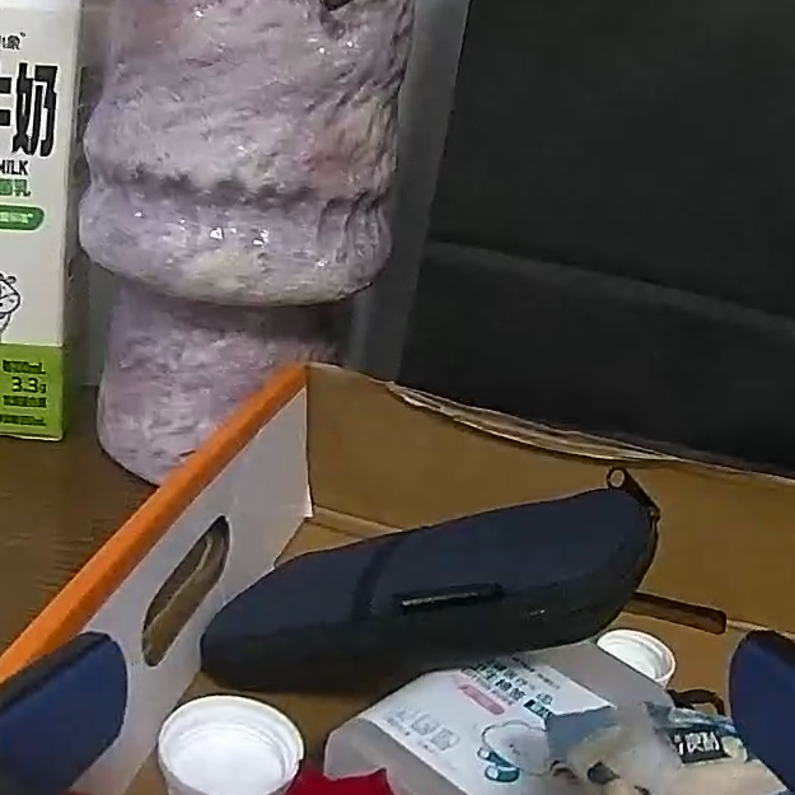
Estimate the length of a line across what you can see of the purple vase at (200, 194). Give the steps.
Physical size: about 12.1 cm
Edge pixels: (91, 181), (386, 217)
Size in pixels = sqrt((386 - 91)^2 + (217 - 181)^2) = 297 px
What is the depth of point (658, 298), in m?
0.361
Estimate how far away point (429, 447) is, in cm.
37.6
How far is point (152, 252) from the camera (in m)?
0.343
